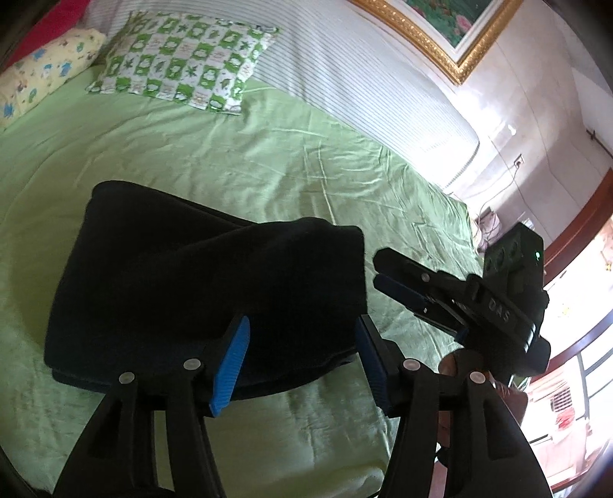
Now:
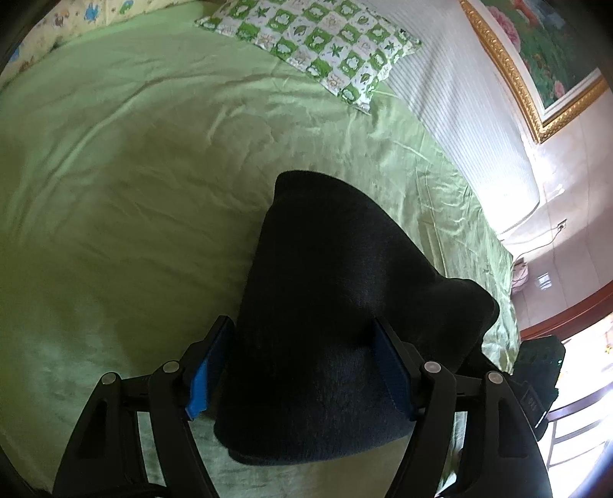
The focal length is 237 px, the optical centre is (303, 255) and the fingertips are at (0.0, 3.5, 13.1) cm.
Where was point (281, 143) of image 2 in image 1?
[128, 169]
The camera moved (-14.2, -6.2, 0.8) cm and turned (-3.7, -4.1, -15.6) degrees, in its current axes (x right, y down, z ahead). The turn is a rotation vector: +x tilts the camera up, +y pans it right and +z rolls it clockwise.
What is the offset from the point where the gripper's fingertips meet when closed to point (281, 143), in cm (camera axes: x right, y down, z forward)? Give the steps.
Same point in image 1: (128, 169)
Lens distortion: too large to triangulate
Depth ≈ 22.0 cm
Right of the camera ≈ -2.2 cm
Down from the camera ≈ -11.4 cm
Offset = (right, down, depth) − fingertips = (-2.2, -11.4, 22.0) − (0.0, 3.5, 13.1) = (-2.2, -14.9, 8.9) cm
Between the fingers? no
